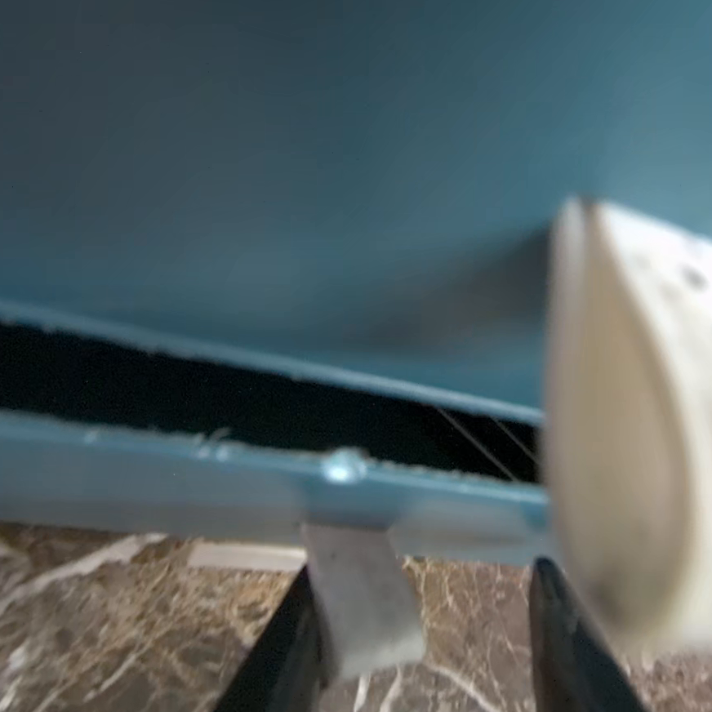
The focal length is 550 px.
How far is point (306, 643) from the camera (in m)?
0.075
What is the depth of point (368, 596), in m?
0.085
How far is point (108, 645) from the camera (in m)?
0.163
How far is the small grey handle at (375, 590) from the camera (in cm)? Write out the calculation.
Physical size ≈ 1.5 cm
Edges: (315, 603), (411, 584)
Size in pixels = √((411 − 315)² + (603 − 584)²) = 98 px
Distance = focal length × physical size ÷ size in pixels = 550 × 1.5 ÷ 98 = 8.4 cm
